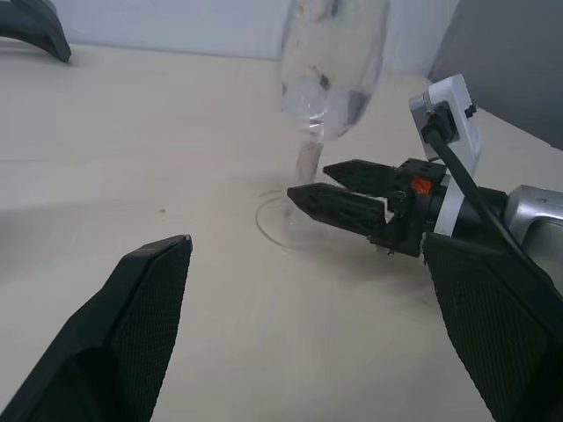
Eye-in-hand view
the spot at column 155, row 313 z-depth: 2.9 inches
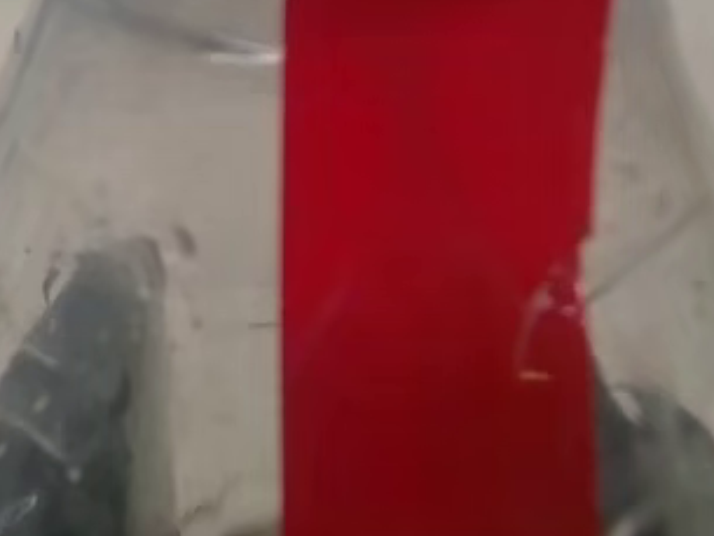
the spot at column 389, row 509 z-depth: 2.8 inches
